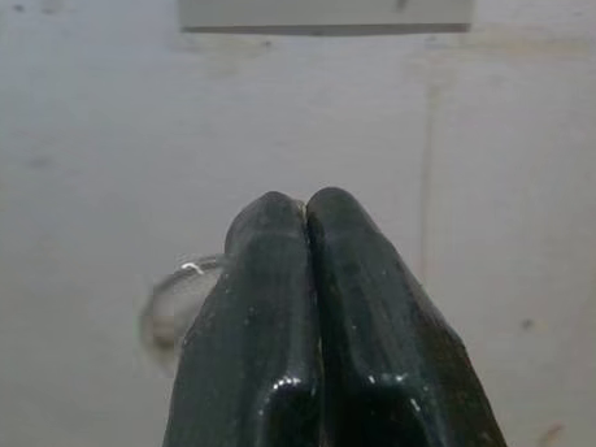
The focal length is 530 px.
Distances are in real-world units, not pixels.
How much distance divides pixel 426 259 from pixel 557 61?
25.4 cm

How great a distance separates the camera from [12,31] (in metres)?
0.546

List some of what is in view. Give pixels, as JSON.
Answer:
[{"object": "thin metal key ring", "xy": [182, 293]}]

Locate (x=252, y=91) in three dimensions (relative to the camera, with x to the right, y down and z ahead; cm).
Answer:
(-5.0, -14.3, 56.1)

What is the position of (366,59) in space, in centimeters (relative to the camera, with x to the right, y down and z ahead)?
(7.1, -17.0, 53.9)

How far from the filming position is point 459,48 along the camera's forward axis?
531mm

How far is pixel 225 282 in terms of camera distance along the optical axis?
70 millimetres

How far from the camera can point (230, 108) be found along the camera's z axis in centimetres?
57.2

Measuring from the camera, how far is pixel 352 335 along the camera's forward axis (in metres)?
0.063

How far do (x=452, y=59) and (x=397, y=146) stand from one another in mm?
105

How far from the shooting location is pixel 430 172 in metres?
0.593

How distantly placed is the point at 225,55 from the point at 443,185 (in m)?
0.280

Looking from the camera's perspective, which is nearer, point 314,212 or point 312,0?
point 314,212

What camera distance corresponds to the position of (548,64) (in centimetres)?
53.5

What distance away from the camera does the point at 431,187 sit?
602 millimetres

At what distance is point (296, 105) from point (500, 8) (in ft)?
0.726

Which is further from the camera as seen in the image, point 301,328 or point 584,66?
point 584,66
